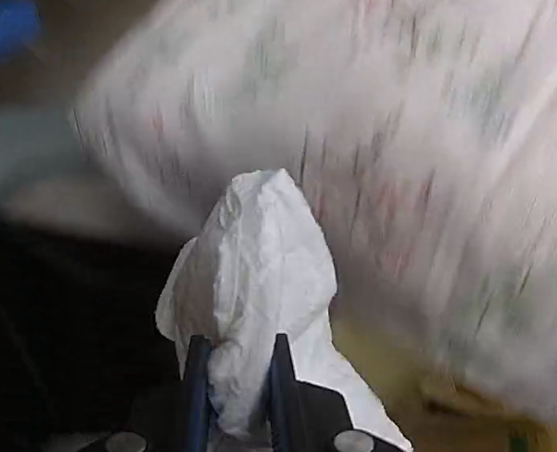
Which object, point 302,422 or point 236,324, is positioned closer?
point 302,422

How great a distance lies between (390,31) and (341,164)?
6.4 cm

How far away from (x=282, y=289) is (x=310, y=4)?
17.2cm

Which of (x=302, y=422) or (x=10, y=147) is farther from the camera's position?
(x=10, y=147)

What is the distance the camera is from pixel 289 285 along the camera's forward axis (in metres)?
0.12

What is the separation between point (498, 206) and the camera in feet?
0.47

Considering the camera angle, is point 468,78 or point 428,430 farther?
point 428,430

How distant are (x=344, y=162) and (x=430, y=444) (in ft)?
1.22

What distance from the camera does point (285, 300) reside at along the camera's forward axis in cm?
11.5

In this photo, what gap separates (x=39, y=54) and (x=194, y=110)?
2.03 meters

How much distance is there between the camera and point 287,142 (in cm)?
19.8

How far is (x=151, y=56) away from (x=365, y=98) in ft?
0.53

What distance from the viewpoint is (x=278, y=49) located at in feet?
0.72

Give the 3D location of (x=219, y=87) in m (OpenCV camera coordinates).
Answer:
(-0.027, -0.067, 0.229)

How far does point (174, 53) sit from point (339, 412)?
0.24m

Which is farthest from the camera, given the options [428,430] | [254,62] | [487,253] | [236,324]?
[428,430]

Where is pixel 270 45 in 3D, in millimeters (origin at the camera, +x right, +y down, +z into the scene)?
(-3, -87, 225)

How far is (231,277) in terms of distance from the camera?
11.4 centimetres

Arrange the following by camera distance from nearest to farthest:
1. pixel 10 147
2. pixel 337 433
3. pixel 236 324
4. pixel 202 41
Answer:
1. pixel 337 433
2. pixel 236 324
3. pixel 202 41
4. pixel 10 147

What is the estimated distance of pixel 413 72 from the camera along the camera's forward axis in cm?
17.3

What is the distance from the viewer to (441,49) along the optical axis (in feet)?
0.57

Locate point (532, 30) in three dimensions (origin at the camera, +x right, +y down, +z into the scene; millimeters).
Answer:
(97, -73, 157)

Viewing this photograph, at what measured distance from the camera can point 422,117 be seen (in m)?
0.16
